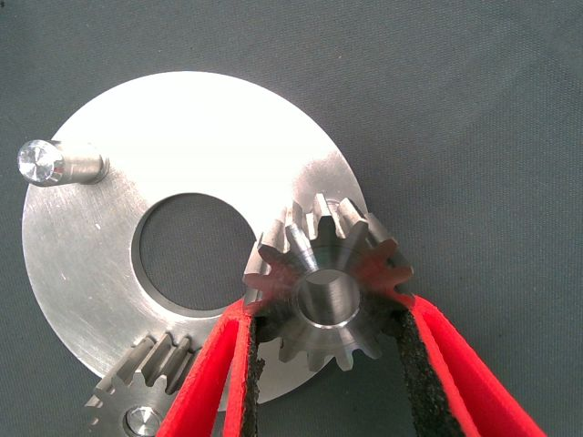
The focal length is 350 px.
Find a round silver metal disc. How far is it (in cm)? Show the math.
Location: (215, 136)
Edges: (41, 308), (291, 104)
Size in pixels = √((291 - 41)² + (308 - 104)²) = 323 px
True size ≈ 12.6 cm
Depth = focal length · true size / size in pixels = 350 · 12.6 / 323 = 13.7 cm
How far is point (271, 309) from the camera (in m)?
0.082
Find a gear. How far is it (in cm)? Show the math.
Location: (339, 266)
Edges: (262, 327), (395, 241)
Size in pixels = √((395 - 262)² + (327 - 241)²) = 158 px
True size ≈ 3.7 cm
Depth = focal length · true size / size in pixels = 350 · 3.7 / 158 = 8.2 cm
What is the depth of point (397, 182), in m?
0.133
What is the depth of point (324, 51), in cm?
12.5
